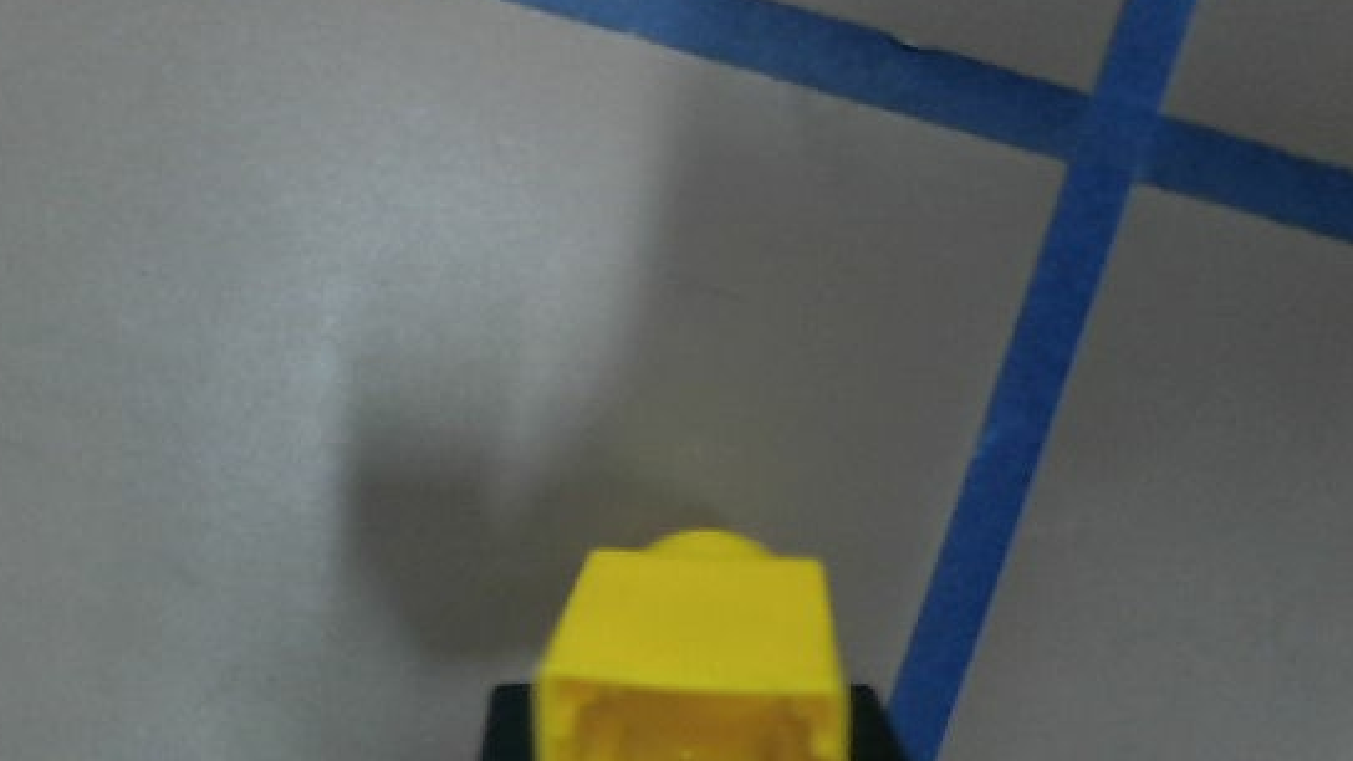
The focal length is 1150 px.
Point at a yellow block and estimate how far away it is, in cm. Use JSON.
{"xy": [690, 697], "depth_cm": 12.7}
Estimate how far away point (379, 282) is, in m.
0.168
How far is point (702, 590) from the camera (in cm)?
14.3
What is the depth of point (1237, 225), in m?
0.171
